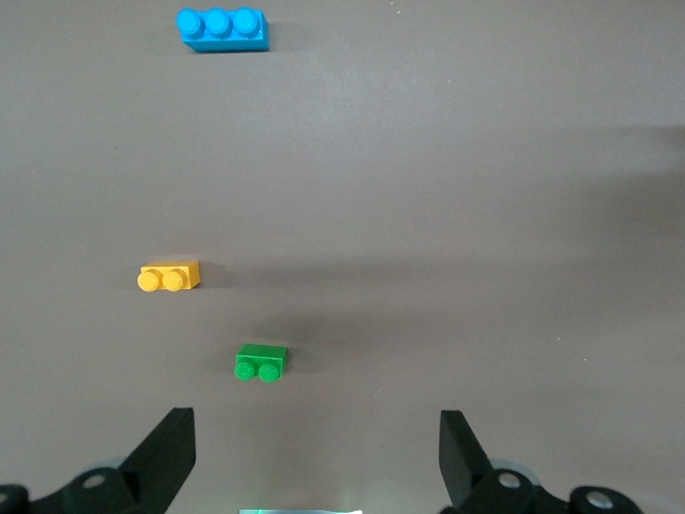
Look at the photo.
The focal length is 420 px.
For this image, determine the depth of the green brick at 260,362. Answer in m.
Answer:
The green brick at 260,362 lies at roughly 0.555 m from the camera.
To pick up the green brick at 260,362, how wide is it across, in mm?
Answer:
Side to side, the width of the green brick at 260,362 is about 67 mm.
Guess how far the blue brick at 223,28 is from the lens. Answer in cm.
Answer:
From the viewpoint of this photo, the blue brick at 223,28 is 45.8 cm away.
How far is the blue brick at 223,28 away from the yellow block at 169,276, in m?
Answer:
Measured point to point, the blue brick at 223,28 and the yellow block at 169,276 are 0.298 m apart.
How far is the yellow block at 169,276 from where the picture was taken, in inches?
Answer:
From the lens, the yellow block at 169,276 is about 20.5 in away.
